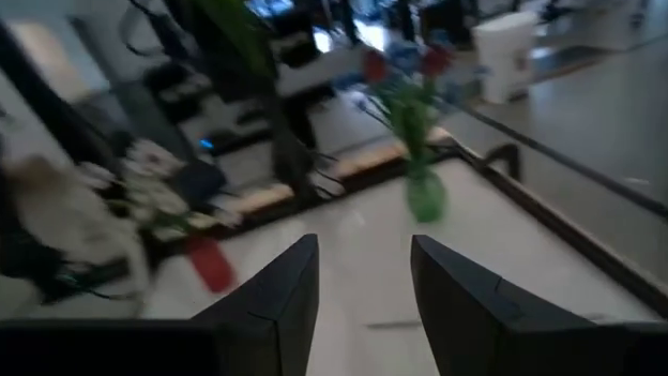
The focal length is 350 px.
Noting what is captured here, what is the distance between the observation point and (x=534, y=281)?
476 mm

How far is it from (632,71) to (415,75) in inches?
132.66

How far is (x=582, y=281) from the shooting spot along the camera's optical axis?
45.6cm

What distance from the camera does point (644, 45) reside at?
3108mm

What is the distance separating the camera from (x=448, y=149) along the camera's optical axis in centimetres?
81.7

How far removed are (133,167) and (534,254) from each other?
60.1 cm

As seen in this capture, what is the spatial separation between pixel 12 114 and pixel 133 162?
533.7 cm

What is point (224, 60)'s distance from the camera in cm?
34.4

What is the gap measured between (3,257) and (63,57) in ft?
17.48

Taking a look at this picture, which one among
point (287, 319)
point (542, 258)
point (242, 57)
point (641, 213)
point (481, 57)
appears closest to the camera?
point (287, 319)

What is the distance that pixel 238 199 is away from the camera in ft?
3.00

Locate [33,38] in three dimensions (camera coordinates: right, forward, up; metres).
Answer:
(-3.896, 4.408, 1.942)

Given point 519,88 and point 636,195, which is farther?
point 519,88

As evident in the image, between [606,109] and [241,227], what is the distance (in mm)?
2789

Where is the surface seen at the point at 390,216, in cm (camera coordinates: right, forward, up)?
(11.3, 69.2, -5.8)

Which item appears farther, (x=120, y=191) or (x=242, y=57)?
(x=120, y=191)

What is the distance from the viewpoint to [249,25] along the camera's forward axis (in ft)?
1.13

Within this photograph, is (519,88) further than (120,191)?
Yes

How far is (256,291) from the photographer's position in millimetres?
67

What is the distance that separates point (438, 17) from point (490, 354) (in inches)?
213.16

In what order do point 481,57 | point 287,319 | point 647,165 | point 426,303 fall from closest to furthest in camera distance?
point 287,319 → point 426,303 → point 647,165 → point 481,57

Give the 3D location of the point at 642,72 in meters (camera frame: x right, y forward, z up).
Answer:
(2.482, 2.722, 0.929)

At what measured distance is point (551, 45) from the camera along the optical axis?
3787 mm
